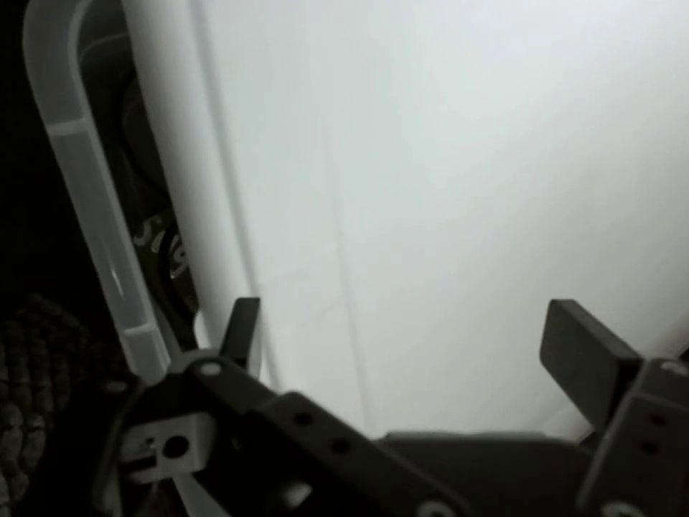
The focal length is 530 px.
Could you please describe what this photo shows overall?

A dark gripper with two open jaws is seen at the bottom of the frame, in front of a large, smooth white surface that looks like a lid or panel. To the left is the translucent rim of a plastic container with some dark contents visible inside. The surroundings at the left are very dark, with a bumpy, woven-looking material in the lower corner.

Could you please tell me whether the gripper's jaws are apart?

Yes, they are apart.

What's the camera depth reading for the translucent bin seen at <90, 194>, in mm? Leave out the unit.

168

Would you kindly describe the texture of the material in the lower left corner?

It has a bumpy, woven-looking texture.

